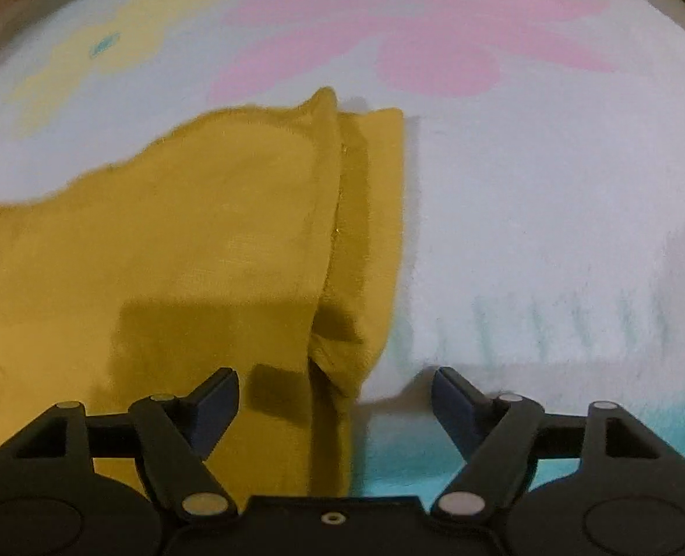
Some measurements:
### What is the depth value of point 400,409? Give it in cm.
Seen from the camera, point 400,409 lies at a depth of 13.6 cm.

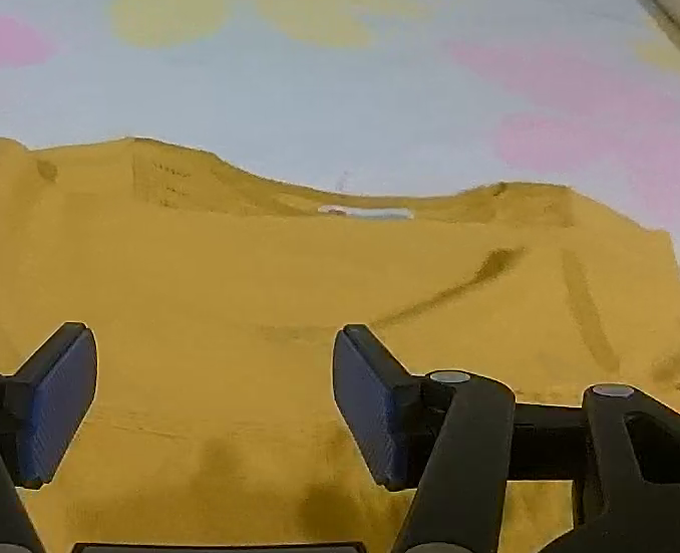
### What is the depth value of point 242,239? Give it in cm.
Seen from the camera, point 242,239 lies at a depth of 38.8 cm.

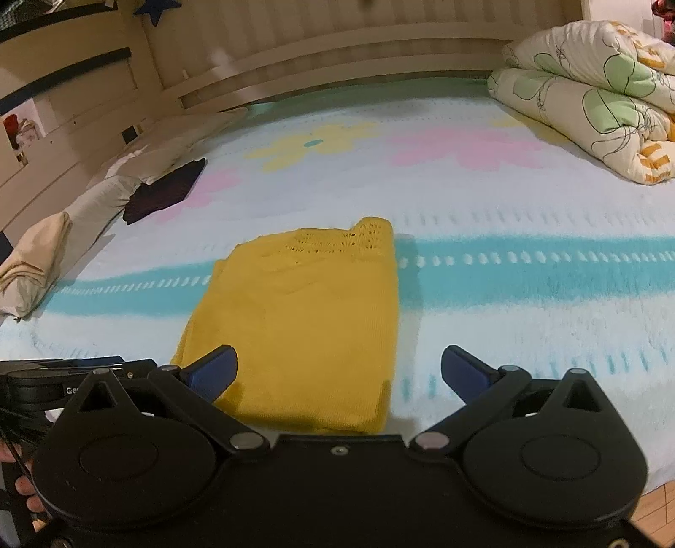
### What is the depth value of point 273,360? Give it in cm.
Seen from the camera, point 273,360 lies at a depth of 22.8 cm.

